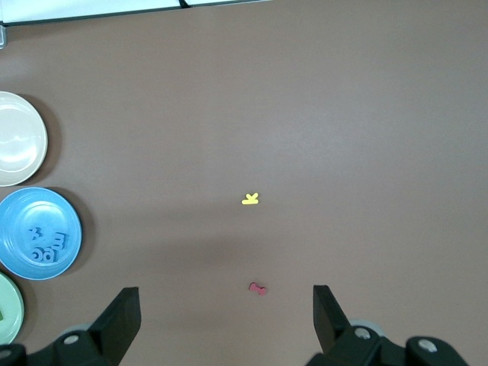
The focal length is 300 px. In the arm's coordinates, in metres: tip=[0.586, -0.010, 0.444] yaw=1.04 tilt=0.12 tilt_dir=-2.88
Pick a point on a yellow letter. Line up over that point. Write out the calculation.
Yellow letter: pixel (250, 200)
Spot straight below the gripper: (256, 205)
Error right in the picture ≈ -0.013 m
Error up in the picture ≈ 0.012 m
Picture right, in the arm's axes = (cos(yaw), sin(yaw)) = (cos(1.04), sin(1.04)) = (0.506, 0.862)
Picture up, in the arm's axes = (-sin(yaw), cos(yaw)) = (-0.862, 0.506)
Move = error right × picture right + error up × picture up = -0.013 × (0.506, 0.862) + 0.012 × (-0.862, 0.506) = (-0.017, -0.005) m
Goal = tip + move = (0.586, -0.010) + (-0.017, -0.005) = (0.569, -0.015) m
Distance to move = √((-0.017)² + (-0.005)²) = 0.018 m
Already lined up (within 0.02 m)? 0.018 < 0.02, so yes
